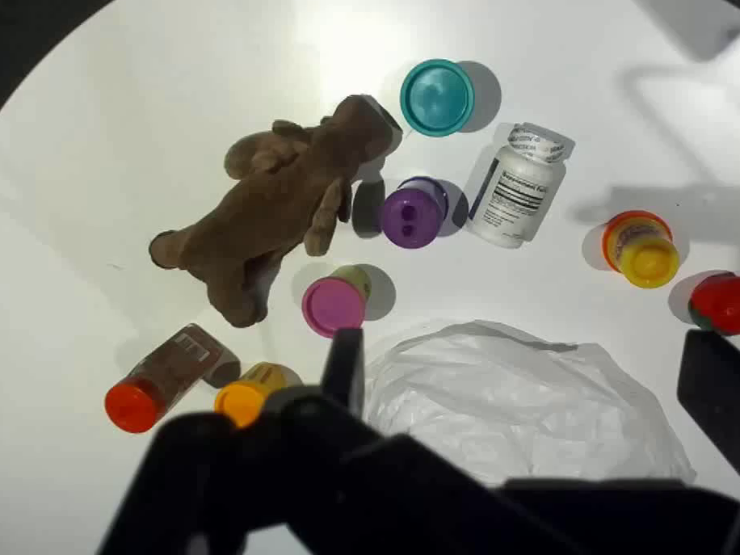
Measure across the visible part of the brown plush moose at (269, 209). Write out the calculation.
Actual span ≈ 18.6 cm
Edge pixels: (206, 284), (365, 97)
Span in the image = sqrt((365 - 206)^2 + (284 - 97)^2) = 245 px
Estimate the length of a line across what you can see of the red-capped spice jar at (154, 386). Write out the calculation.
Actual span ≈ 11.1 cm
Edge pixels: (111, 419), (216, 340)
Span in the image = sqrt((216 - 111)^2 + (419 - 340)^2) = 131 px
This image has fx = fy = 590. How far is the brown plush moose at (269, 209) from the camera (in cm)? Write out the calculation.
Distance from the camera = focal length * actual span / span in the image = 590 * 18.6 / 245 = 44.8 cm
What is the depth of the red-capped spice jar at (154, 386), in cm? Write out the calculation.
Distance from the camera = focal length * actual span / span in the image = 590 * 11.1 / 131 = 50.0 cm
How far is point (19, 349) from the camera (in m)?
0.595
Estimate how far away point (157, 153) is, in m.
0.503
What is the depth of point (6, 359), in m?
0.602
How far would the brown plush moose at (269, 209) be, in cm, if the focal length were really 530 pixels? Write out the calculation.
Distance from the camera = focal length * actual span / span in the image = 530 * 18.6 / 245 = 40.2 cm
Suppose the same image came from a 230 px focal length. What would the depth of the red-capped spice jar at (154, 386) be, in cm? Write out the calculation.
Distance from the camera = focal length * actual span / span in the image = 230 * 11.1 / 131 = 19.5 cm
